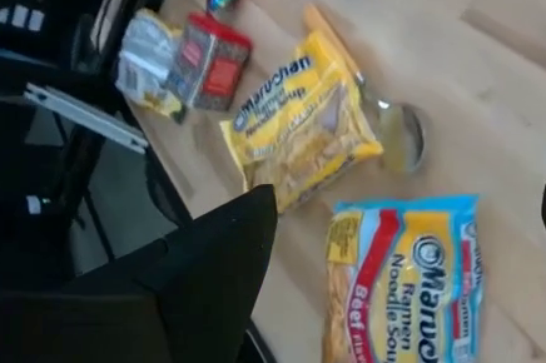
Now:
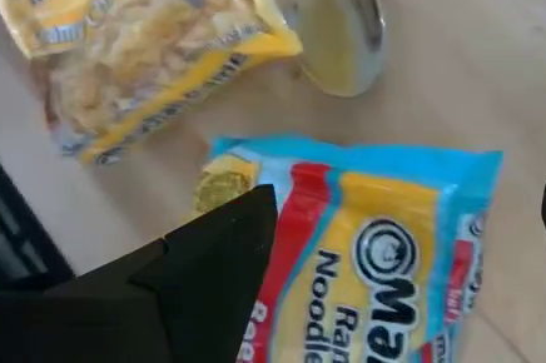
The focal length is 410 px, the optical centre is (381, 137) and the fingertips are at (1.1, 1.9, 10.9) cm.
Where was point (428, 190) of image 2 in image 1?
[444, 215]
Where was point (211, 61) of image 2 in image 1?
[339, 159]
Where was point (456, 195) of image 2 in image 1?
[457, 215]
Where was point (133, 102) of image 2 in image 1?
[297, 183]
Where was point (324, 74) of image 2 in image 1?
[395, 162]
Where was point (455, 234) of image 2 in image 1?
[460, 237]
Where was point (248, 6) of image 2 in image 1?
[357, 131]
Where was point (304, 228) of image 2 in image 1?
[386, 243]
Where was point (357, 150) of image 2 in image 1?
[413, 201]
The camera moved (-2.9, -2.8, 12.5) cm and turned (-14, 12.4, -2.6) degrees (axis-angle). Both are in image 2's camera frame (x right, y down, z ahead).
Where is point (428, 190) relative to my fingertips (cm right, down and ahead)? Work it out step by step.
In image 1: (444, 215)
Lens distortion: small
Corrected for the turn = (444, 215) rotated by (14, -12.4, 2.6) degrees = (353, 114)
Shift in y = 114 - 190 = -76 px
Pixels from centre = 114 - 137 = -23 px
Depth = (focal length · move down - pixels from centre · move ahead) / shift = (410 · (-2.8) - (-23) · 12.5) / (-76) = (-1148 - (-287.5)) / (-76) = -860.5 / (-76) = 11.3 cm
Right of the camera = (x - centre x) · depth / focal length = (428 - 381) · 11.3 / 410 = 1.3 cm
Down from the camera = (y - centre y) · depth / focal length = (190 - 137) · 11.3 / 410 = 1.5 cm
Offset = (right, down, depth) - fingertips = (1.3, 1.5, 11.3) - (1.1, 1.9, 10.9) = (0.2, -0.4, 0.4) cm
Between the fingers? yes
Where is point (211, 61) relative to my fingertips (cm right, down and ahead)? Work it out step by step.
In image 1: (339, 159)
Lens distortion: small, but the point shifts too little to triangulate reliably
Depth ≈ 14.5 cm
Right of the camera = (x - centre x) · depth / focal length = (211 - 381) · 14.5 / 410 = -6.0 cm
Down from the camera = (y - centre y) · depth / focal length = (61 - 137) · 14.5 / 410 = -2.7 cm
Offset = (right, down, depth) - fingertips = (-6.0, -2.7, 14.5) - (1.1, 1.9, 10.9) = (-7.1, -4.6, 3.6) cm
Between the fingers? no
